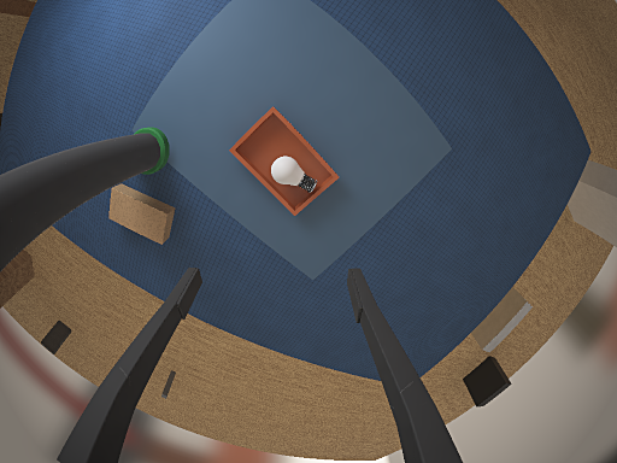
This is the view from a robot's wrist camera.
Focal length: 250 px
Tell me whether the box at pixel (141, 214) sits left of the fingers. -> yes
Tell me whether point (262, 57) sits left of the fingers. -> yes
Tell me whether point (105, 166) sits left of the fingers. -> yes
Tell me whether point (416, 103) sits left of the fingers. -> no
